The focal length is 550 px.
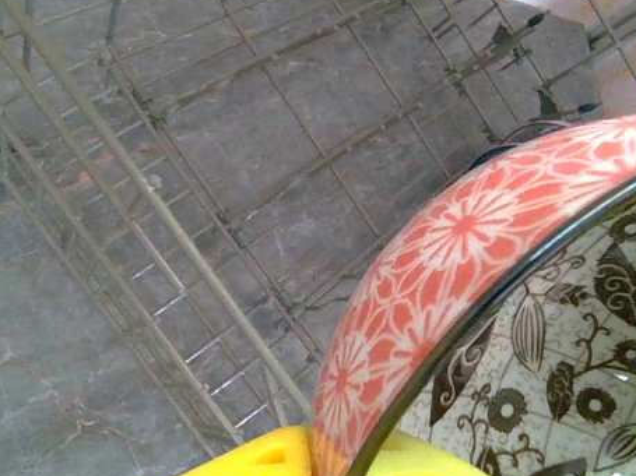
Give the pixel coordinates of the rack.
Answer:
(168,194)

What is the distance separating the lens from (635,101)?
76.7 centimetres

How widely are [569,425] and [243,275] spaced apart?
1.121 ft

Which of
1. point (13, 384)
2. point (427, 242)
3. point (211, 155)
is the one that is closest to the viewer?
point (427, 242)

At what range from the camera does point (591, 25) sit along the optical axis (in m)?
0.78

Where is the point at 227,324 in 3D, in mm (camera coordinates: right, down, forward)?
(-72, 69, 437)

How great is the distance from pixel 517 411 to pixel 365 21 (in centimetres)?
53.0

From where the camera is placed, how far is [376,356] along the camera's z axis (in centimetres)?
7.1

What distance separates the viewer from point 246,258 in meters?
0.46

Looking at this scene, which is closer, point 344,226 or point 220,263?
point 220,263

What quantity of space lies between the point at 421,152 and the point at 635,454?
467mm

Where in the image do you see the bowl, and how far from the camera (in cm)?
(474, 233), 7.1 cm

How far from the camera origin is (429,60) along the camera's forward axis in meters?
0.62

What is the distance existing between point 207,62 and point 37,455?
337 mm

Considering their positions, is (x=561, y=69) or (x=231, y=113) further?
(x=561, y=69)

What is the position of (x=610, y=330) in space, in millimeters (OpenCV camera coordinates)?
(71, 23, 132)

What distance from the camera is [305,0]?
55.6 centimetres

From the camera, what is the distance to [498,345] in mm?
131

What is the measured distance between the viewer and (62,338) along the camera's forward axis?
383mm
